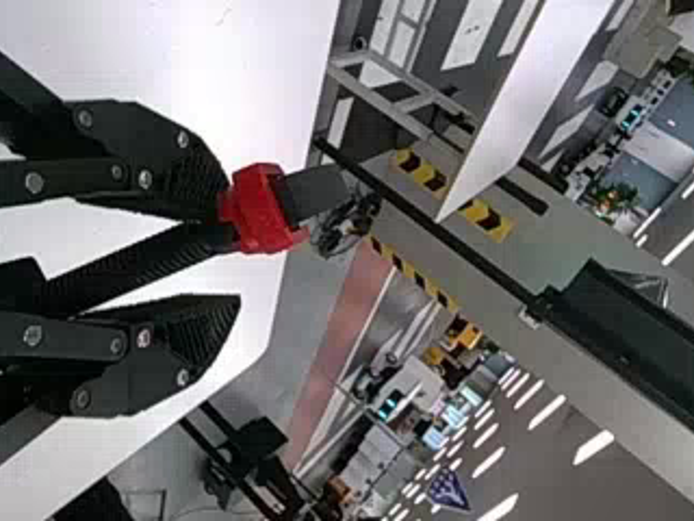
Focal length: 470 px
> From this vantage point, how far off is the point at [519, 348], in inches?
105.6 inches
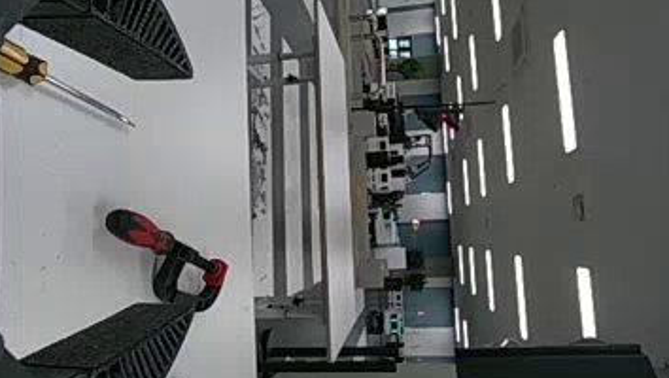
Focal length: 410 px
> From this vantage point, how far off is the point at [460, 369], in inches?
64.3 inches
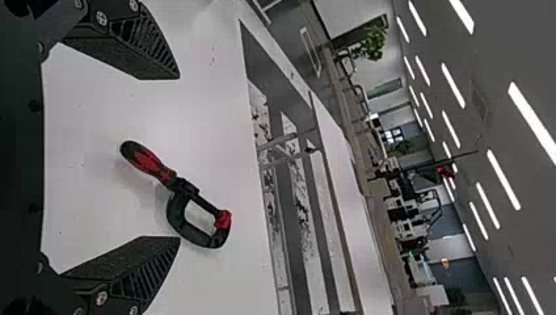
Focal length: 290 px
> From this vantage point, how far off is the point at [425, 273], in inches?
324.5 inches
